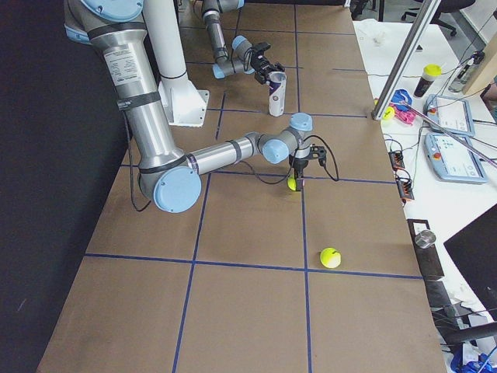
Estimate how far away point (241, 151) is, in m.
0.96
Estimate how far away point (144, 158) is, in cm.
67.1
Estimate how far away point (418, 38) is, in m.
1.08
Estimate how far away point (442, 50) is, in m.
1.99
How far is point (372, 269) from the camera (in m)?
1.01
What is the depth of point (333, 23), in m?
2.00
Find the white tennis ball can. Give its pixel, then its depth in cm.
(277, 78), 133.2 cm
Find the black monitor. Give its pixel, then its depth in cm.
(471, 249), 89.5 cm
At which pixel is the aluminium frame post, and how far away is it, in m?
(425, 21), 1.032 m
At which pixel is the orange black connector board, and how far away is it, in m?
(404, 182), 1.304 m
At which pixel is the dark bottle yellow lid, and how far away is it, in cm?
(430, 71), 156.1 cm
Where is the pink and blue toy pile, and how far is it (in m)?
(404, 109), 1.610 m
